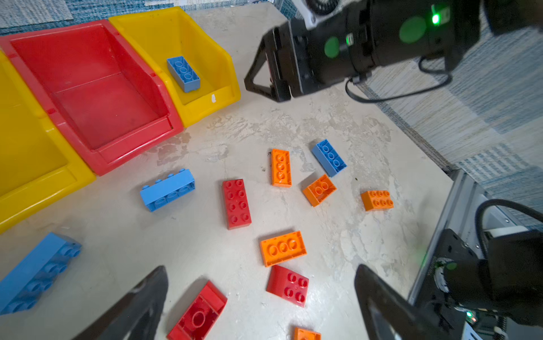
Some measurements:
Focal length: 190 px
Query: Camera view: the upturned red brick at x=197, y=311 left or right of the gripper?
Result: Should be left.
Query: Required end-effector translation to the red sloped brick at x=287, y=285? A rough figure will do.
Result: That's 0.03 m to the right, 0.15 m down and 0.09 m forward.
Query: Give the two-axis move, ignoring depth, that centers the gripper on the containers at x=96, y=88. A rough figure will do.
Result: About 0.26 m to the left and 0.05 m up.
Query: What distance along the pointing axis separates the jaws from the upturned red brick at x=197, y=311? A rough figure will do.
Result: Around 0.05 m to go.
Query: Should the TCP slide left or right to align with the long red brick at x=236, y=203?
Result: From what I can see, left.
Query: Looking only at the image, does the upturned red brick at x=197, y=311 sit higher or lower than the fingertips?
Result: The upturned red brick at x=197, y=311 is lower in the image.
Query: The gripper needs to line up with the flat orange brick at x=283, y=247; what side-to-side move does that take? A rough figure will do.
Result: Roughly 0.03 m to the right.
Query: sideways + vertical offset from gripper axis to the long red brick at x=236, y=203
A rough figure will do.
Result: To line the gripper up with the long red brick at x=236, y=203 in its own frame, it should move 0.04 m to the left and 0.08 m down.
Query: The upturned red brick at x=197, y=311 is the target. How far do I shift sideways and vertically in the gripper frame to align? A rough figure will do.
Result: The sideways and vertical offset from the gripper's axis to the upturned red brick at x=197, y=311 is 0.07 m to the left and 0.14 m down.
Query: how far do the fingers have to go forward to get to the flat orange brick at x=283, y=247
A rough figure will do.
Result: It's 0.13 m.
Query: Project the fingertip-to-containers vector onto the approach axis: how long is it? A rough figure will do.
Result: Estimated 0.26 m.
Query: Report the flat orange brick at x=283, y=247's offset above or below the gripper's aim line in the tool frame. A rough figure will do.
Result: The TCP, moving up or down in gripper coordinates to center on the flat orange brick at x=283, y=247, needs to go 0.13 m down.
